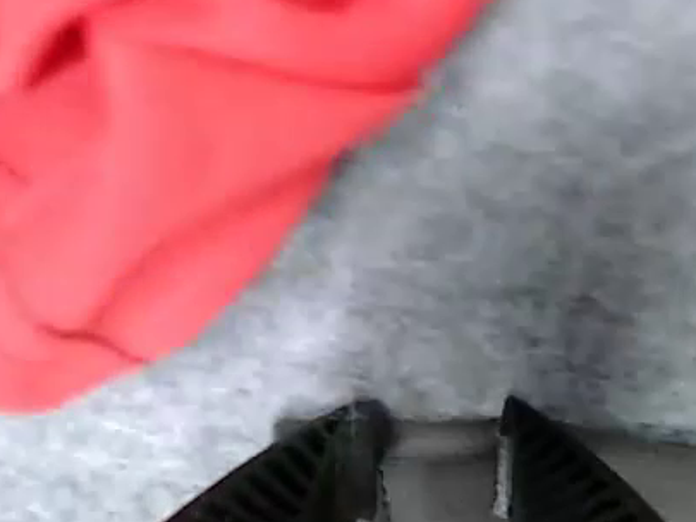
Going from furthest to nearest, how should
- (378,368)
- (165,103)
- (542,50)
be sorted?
(378,368), (542,50), (165,103)

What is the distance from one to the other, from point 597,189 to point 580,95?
0.01 m

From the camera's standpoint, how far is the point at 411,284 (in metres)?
0.11

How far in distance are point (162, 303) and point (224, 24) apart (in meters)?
0.03

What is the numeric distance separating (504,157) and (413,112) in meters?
0.01

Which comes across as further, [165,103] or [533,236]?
[533,236]

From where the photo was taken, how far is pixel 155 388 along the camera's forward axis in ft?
0.39

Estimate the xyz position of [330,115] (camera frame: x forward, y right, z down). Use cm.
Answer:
(7.6, -0.2, -1.4)

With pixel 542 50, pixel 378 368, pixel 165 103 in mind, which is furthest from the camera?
pixel 378 368

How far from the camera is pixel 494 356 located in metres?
0.11

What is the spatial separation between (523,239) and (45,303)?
5.9 cm

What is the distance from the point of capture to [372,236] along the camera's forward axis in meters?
0.10

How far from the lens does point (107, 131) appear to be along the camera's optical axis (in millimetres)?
70

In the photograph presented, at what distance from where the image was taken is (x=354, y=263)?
10.7cm

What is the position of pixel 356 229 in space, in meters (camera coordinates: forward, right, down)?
(0.105, 0.001, -0.004)

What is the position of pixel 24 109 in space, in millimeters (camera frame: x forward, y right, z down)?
(94, -37, -18)

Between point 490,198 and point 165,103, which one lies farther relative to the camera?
point 490,198

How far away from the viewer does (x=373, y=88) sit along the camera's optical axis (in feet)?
0.26

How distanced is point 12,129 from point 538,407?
8.2 centimetres

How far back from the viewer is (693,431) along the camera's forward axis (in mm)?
119

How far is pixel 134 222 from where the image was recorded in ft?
0.24

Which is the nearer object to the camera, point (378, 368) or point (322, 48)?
point (322, 48)
